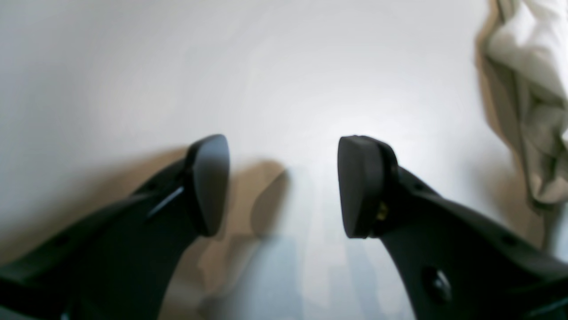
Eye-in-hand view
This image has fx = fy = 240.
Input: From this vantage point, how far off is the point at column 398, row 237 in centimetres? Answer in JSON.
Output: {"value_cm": 8.0}
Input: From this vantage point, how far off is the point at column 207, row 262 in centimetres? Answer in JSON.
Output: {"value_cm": 14.1}
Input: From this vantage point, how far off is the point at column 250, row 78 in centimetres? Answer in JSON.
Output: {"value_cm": 15.8}
